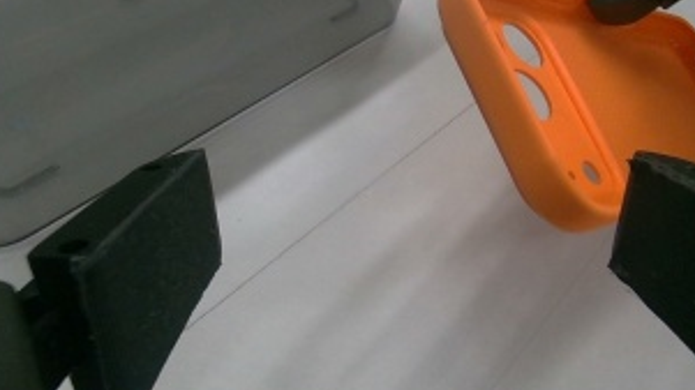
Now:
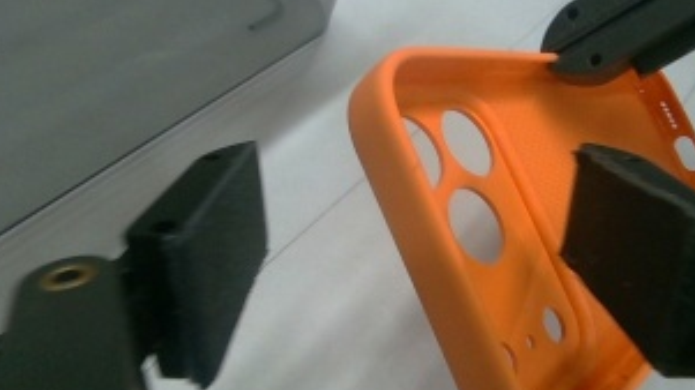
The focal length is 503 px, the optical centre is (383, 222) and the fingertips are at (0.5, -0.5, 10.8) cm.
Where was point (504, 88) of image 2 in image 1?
[552, 16]
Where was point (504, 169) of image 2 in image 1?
[551, 68]
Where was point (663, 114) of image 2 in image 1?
out of view
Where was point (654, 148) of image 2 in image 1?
[689, 98]
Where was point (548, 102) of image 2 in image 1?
[588, 34]
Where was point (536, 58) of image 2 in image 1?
out of view
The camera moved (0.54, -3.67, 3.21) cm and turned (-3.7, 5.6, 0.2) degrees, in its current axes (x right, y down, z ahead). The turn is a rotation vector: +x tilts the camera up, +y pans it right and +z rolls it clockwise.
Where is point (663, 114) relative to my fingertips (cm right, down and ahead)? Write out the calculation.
In image 1: out of view, so can't triangulate
Estimated depth ≈ 18.3 cm
Right of the camera = (x - centre x) · depth / focal length = (663 - 383) · 18.3 / 503 = 10.2 cm
Down from the camera = (y - centre y) · depth / focal length = (114 - 222) · 18.3 / 503 = -3.9 cm
Offset = (right, down, depth) - fingertips = (10.2, -3.9, 18.3) - (0.5, -0.5, 10.8) = (9.7, -3.4, 7.5) cm
Is that point where the fingertips would close? no
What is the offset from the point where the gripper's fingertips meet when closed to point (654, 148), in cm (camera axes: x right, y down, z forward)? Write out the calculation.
In image 1: (689, 98)
Lens distortion: small
With the camera's turn undone = (689, 98) rotated by (3.7, -5.6, -0.2) degrees = (629, 69)
Parallax in y = 69 - 148 = -79 px
Pixels from centre = 69 - 222 = -153 px
Depth = (focal length · move down - pixels from centre · move ahead) / parallax = (503 · (-3.67) - (-153) · 3.21) / (-79) = (-1846.01 - (-491.13)) / (-79) = -1354.88 / (-79) = 17.2 cm
Right of the camera = (x - centre x) · depth / focal length = (654 - 383) · 17.2 / 503 = 9.3 cm
Down from the camera = (y - centre y) · depth / focal length = (148 - 222) · 17.2 / 503 = -2.5 cm
Offset = (right, down, depth) - fingertips = (9.3, -2.5, 17.2) - (0.5, -0.5, 10.8) = (8.8, -2.0, 6.4) cm
Is that point where the fingertips would close? no
